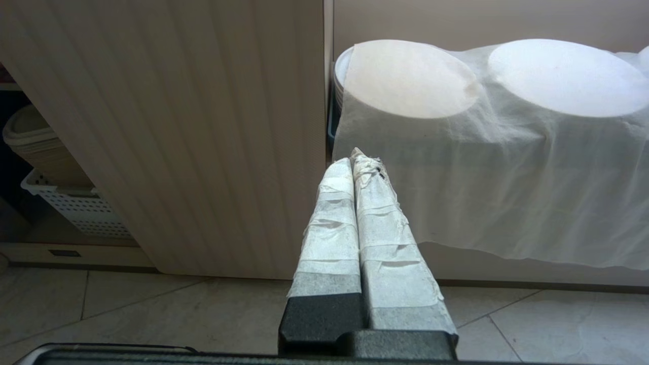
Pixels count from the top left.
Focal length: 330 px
[request] Which is nearest the camera out of the point at 586,22 and the point at 589,62? Format: JSON
[reply] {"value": "point at 589,62"}
[request] How far back is the point at 540,16 relative to the point at 91,128, as seen by the camera? Give it in millimetres. Format: JSON
[reply] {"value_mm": 169}
[request] Which is the far one, the point at 142,202 or the point at 237,261? Format: JSON
[reply] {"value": "point at 237,261"}
[request] Give the 3D distance separating the point at 142,202 and the point at 237,261. Give it in millimetres. Format: JSON
[reply] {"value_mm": 230}
[request] Any idea how far the point at 586,22 is from the point at 91,128? Give it in millimetres. Format: JSON
[reply] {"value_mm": 915}
[request] What's the z-distance of the point at 186,270 from the camera? Give it in millimetres. Format: JSON
[reply] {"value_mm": 747}
